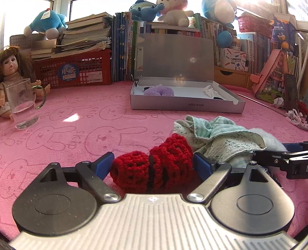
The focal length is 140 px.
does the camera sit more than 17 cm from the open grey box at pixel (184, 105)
yes

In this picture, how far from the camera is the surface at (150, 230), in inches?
1.6 in

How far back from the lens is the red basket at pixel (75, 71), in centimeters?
49.9 cm

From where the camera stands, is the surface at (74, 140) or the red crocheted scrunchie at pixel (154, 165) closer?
the red crocheted scrunchie at pixel (154, 165)

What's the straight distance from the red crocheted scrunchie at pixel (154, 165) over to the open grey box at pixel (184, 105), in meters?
0.226 m

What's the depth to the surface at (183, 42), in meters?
0.505 m

